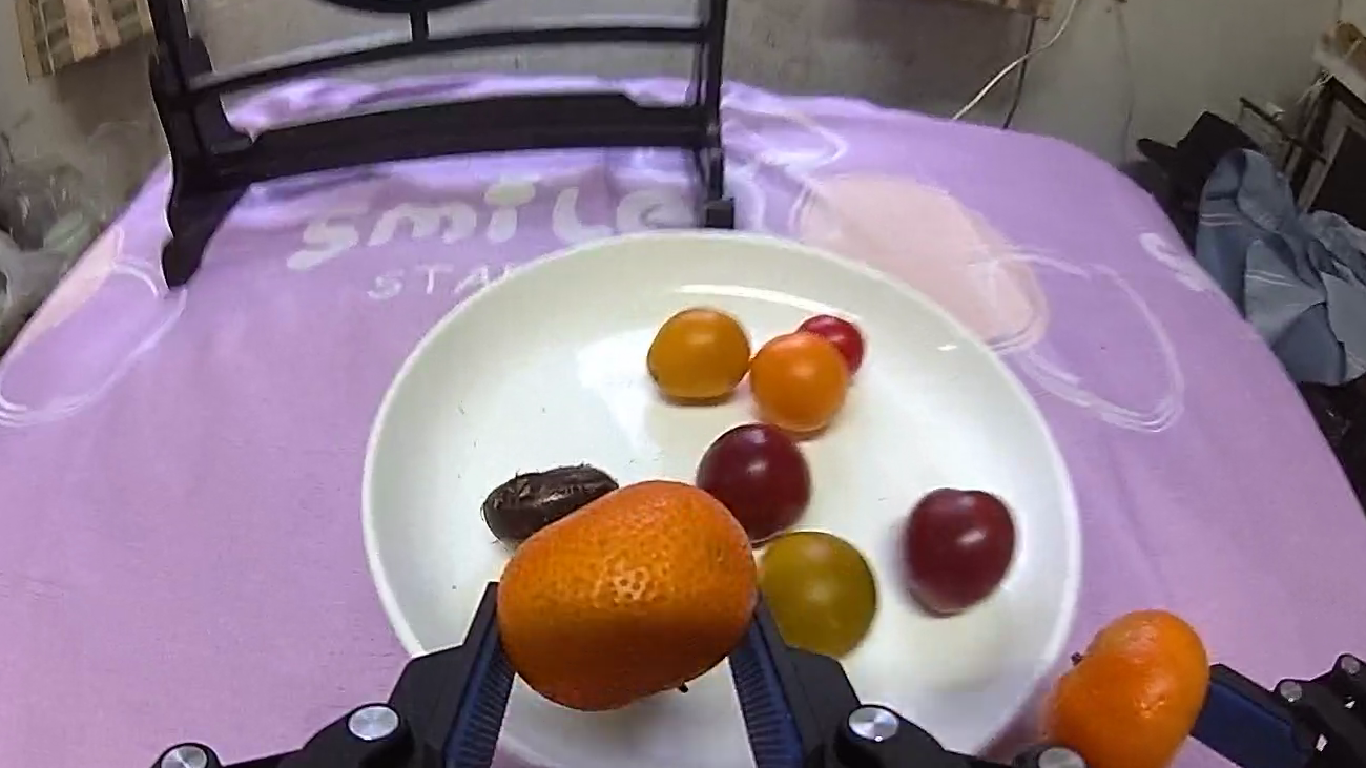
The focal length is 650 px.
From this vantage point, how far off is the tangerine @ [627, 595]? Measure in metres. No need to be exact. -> 0.09 metres.
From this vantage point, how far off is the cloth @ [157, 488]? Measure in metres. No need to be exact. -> 0.23 metres.
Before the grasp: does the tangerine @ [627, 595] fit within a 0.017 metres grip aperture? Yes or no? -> No.
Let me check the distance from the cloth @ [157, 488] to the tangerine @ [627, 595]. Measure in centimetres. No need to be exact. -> 25 centimetres.
